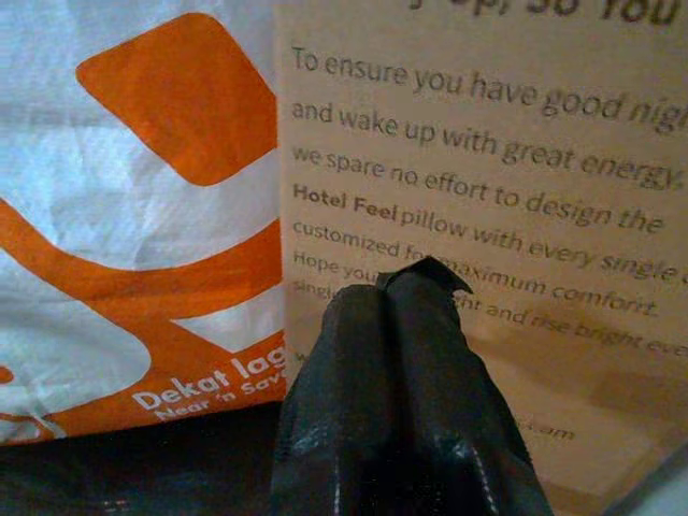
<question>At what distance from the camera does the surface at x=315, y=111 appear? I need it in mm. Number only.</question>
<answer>129</answer>
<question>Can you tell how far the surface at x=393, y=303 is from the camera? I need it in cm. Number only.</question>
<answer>8.6</answer>
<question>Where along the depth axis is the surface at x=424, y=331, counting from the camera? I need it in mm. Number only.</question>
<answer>72</answer>
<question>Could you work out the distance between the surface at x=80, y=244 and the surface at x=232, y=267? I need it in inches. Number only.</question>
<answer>2.6</answer>
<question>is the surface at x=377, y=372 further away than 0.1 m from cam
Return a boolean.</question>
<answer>False</answer>
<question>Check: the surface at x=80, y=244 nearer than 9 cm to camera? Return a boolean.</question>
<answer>False</answer>
